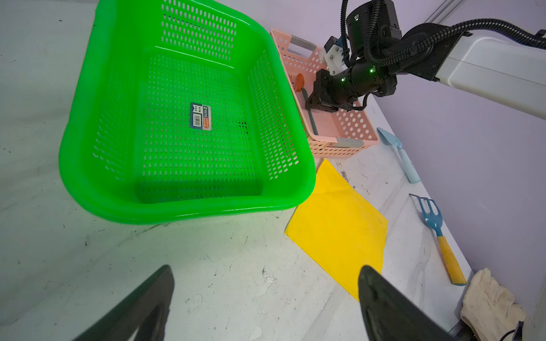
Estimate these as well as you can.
> The green basket near 146,169 — depth? Tell me briefly.
I'd estimate 10.4 in.
> Relative to my gripper, is the green basket near 146,169 on the left or the right? Tell me briefly.
Should be left.
